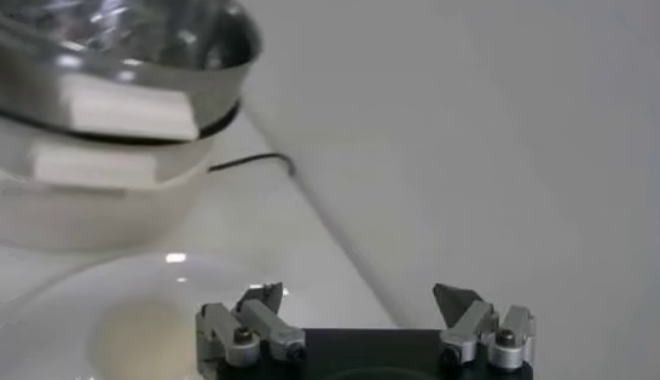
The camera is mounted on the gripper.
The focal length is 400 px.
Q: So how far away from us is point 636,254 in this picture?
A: roughly 33.2 centimeters
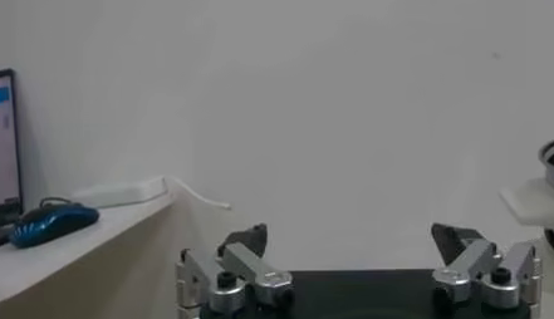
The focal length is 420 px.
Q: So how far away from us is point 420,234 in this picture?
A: roughly 64.3 centimeters
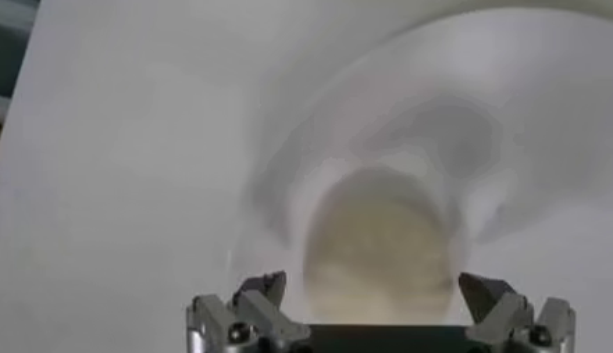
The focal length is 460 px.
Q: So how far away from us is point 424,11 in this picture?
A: roughly 26.7 centimeters
